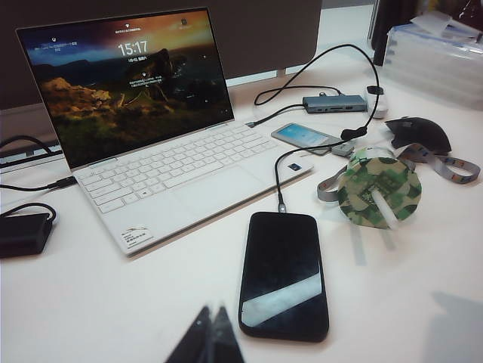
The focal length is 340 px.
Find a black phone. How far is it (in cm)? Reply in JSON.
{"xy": [284, 274], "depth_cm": 34.8}
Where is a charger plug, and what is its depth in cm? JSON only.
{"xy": [281, 206], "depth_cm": 44.3}
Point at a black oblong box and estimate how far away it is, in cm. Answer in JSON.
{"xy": [23, 233], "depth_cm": 38.0}
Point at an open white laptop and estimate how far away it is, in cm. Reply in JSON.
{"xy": [162, 159], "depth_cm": 53.4}
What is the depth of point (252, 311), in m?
0.320
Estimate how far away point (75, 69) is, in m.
0.494
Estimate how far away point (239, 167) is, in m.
0.515
